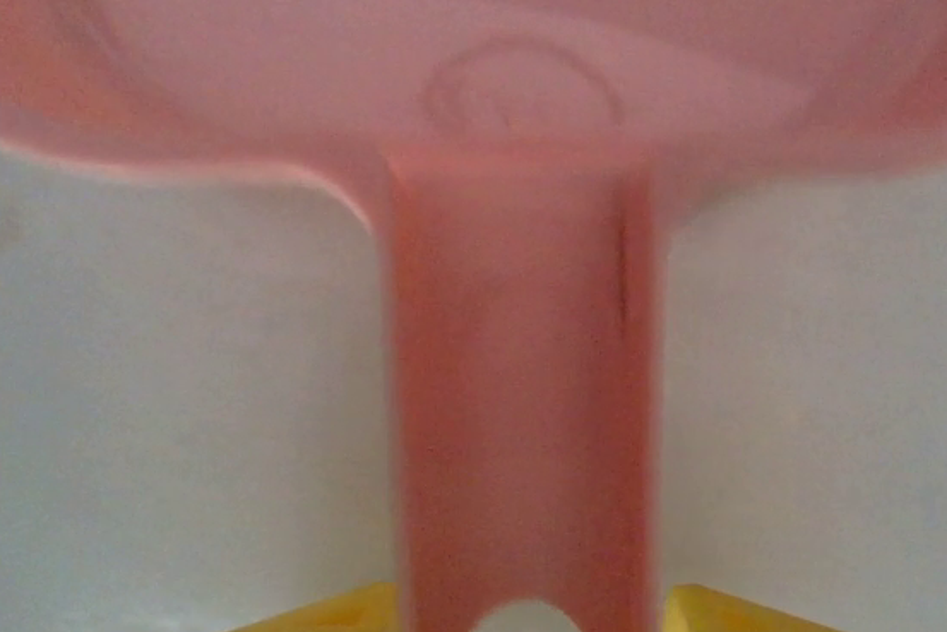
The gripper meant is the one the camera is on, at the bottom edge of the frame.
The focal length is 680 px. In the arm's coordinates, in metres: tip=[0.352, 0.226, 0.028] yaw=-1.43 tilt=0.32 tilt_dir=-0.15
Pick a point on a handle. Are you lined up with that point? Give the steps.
Handle: at (526, 269)
Spot straight below the gripper: (542, 617)
Offset right in the picture ≈ -0.002 m
Offset up in the picture ≈ 0.048 m
Picture right, in the arm's axes = (cos(yaw), sin(yaw)) = (cos(-1.43), sin(-1.43)) = (0.140, -0.990)
Picture up, in the arm's axes = (-sin(yaw), cos(yaw)) = (0.990, 0.140)
Move = offset right × picture right + offset up × picture up = -0.002 × (0.140, -0.990) + 0.048 × (0.990, 0.140) = (0.047, 0.009) m
Goal = tip + move = (0.352, 0.226) + (0.047, 0.009) = (0.399, 0.235) m
Distance to move = √(0.047² + 0.009²) = 0.048 m
Lined up (within 0.02 m)? 0.048 ≥ 0.02, so no
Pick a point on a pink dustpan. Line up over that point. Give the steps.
Pink dustpan: at (519, 124)
Spot straight below the gripper: (542, 617)
Offset right in the picture ≈ -0.002 m
Offset up in the picture ≈ 0.069 m
Picture right, in the arm's axes = (cos(yaw), sin(yaw)) = (cos(-1.43), sin(-1.43)) = (0.140, -0.990)
Picture up, in the arm's axes = (-sin(yaw), cos(yaw)) = (0.990, 0.140)
Move = offset right × picture right + offset up × picture up = -0.002 × (0.140, -0.990) + 0.069 × (0.990, 0.140) = (0.068, 0.012) m
Goal = tip + move = (0.352, 0.226) + (0.068, 0.012) = (0.420, 0.238) m
Distance to move = √(0.068² + 0.012²) = 0.069 m
Lined up to begin with (within 0.02 m)? 0.069 ≥ 0.02, so no
